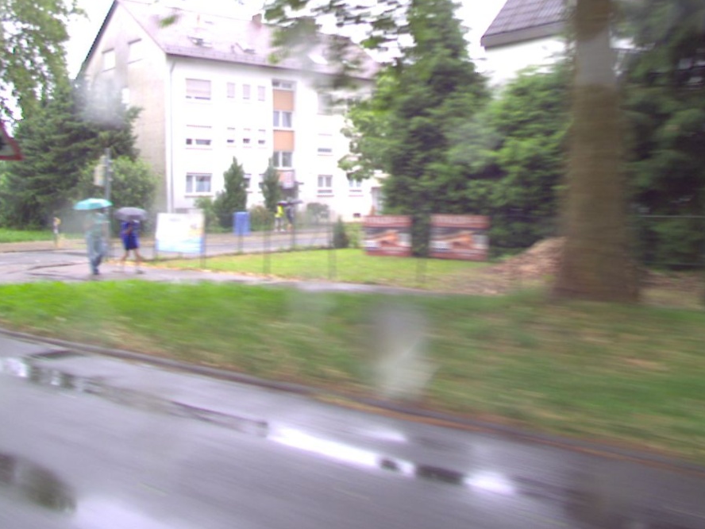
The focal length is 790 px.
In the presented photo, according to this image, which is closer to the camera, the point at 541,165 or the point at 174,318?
the point at 174,318

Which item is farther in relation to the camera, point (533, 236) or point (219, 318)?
point (533, 236)

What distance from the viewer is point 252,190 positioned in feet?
165

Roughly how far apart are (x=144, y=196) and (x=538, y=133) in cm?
2317

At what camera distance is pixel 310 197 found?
53.6 meters

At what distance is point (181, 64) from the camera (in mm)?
46217

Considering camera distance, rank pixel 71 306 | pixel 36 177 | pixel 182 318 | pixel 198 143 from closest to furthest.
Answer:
pixel 182 318 → pixel 71 306 → pixel 36 177 → pixel 198 143

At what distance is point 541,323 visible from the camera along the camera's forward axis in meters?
8.18

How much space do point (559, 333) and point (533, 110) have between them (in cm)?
1517

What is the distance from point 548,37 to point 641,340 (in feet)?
66.0

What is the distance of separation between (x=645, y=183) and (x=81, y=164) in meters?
32.5

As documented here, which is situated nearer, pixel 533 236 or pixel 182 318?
pixel 182 318

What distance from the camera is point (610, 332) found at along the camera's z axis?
7.72m

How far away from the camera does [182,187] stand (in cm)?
4671

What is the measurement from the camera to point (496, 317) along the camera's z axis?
866 cm

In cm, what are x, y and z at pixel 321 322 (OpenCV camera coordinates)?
(-36, 63, 915)

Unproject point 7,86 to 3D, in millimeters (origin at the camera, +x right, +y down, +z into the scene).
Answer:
(-14321, -7156, 31741)

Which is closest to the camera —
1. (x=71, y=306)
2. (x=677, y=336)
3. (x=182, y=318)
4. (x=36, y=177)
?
(x=677, y=336)

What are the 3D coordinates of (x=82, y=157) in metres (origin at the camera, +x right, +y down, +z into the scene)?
(-15.41, -5.92, 44.10)

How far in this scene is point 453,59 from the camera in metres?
24.9

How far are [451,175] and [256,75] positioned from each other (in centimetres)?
2995

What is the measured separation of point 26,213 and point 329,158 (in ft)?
66.4

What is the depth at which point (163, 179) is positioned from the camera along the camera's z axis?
4617cm
